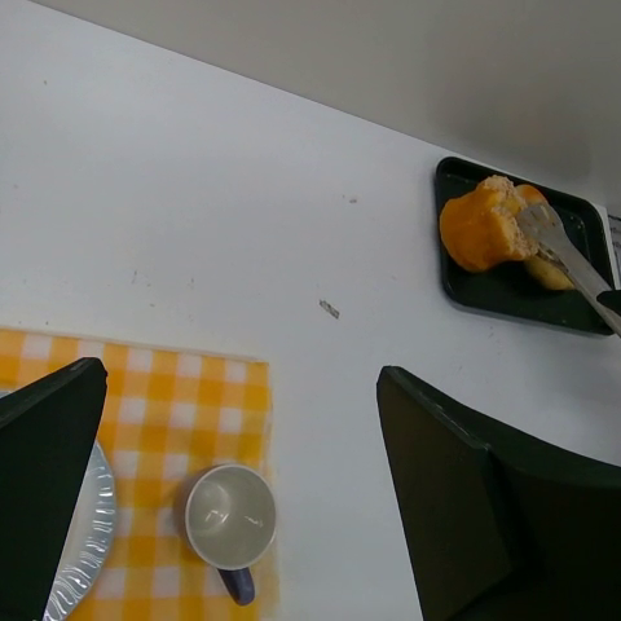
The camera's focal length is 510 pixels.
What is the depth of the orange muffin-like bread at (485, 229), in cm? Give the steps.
True size: about 10.2 cm
Edges: (474, 191), (495, 264)
Apparent size = sqrt((495 - 474)^2 + (264 - 191)^2) = 76 px
Distance from the camera = focal length * true size / apparent size = 510 * 10.2 / 76 = 68.4 cm
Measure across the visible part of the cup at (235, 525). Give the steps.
True size: about 7.8 cm
Edges: (199, 556), (272, 495)
Apparent size = sqrt((272 - 199)^2 + (556 - 495)^2) = 95 px
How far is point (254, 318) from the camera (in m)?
0.590
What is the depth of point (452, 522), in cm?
9.3
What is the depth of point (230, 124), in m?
0.658
